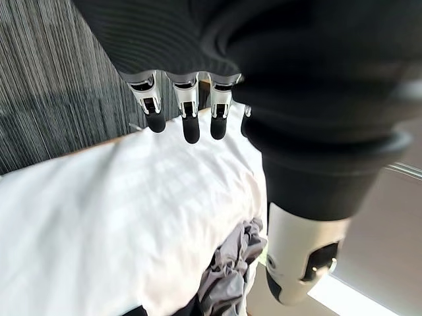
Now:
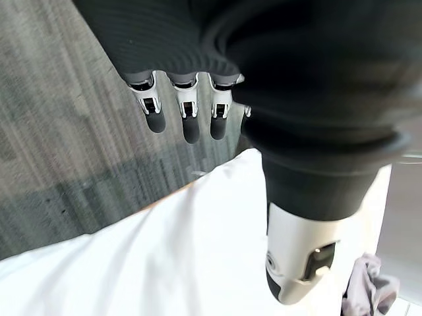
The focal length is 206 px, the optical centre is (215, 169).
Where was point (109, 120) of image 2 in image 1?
[37, 38]
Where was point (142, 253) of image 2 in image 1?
[49, 201]
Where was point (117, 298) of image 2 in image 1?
[15, 238]
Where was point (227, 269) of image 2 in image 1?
[129, 224]
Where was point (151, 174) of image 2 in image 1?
[86, 113]
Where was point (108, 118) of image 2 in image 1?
[35, 35]
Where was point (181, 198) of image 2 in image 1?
[104, 152]
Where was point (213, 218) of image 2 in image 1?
[130, 178]
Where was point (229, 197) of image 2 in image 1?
[154, 160]
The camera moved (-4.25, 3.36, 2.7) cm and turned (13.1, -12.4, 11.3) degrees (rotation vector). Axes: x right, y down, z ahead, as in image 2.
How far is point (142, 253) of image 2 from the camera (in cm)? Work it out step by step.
Same point in image 1: (49, 201)
Lens distortion: small
Corrected for the turn = (49, 201) rotated by (-13.1, 12.4, -11.3) degrees = (116, 271)
Parallax in x = 116 − 142 = -26 px
Pixels from centre = 116 − 215 = -99 px
Depth = (focal length × move right − pixels from centre × move ahead) / parallax = (206 × (-4.25) − (-99) × 2.7) / (-26) = (-875.5 − (-267.3)) / (-26) = -608.2 / (-26) = 23.4 cm
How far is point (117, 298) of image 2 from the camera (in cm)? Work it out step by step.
Same point in image 1: (15, 238)
Lens distortion: small
Corrected for the turn = (15, 238) rotated by (-13.1, 12.4, -11.3) degrees = (90, 312)
Parallax in x = 90 − 117 = -27 px
Pixels from centre = 90 − 215 = -125 px
Depth = (focal length × move right − pixels from centre × move ahead) / parallax = (206 × (-4.25) − (-125) × 2.7) / (-27) = (-875.5 − (-337.5)) / (-27) = -538 / (-27) = 19.9 cm
